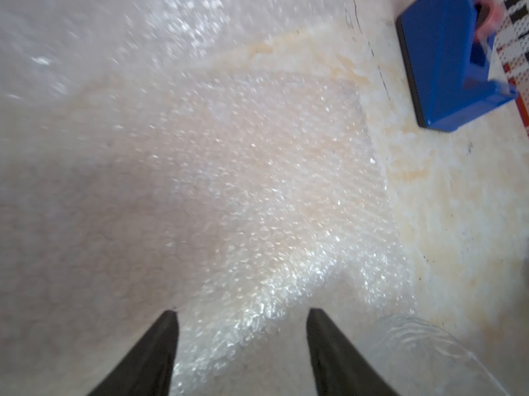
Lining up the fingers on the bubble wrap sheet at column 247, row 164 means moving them 0 cm to the right and 3 cm up.
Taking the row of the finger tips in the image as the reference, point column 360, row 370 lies below it.
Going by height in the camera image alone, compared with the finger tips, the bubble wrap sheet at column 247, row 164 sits higher.
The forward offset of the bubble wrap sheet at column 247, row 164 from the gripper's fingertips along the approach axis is 10 cm.
